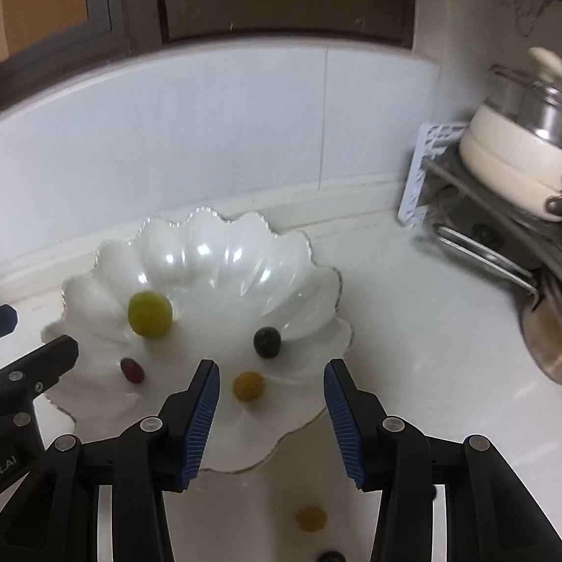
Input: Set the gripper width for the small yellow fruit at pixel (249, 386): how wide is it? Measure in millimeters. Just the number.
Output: 30
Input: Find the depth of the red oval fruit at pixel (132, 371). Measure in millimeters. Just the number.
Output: 258
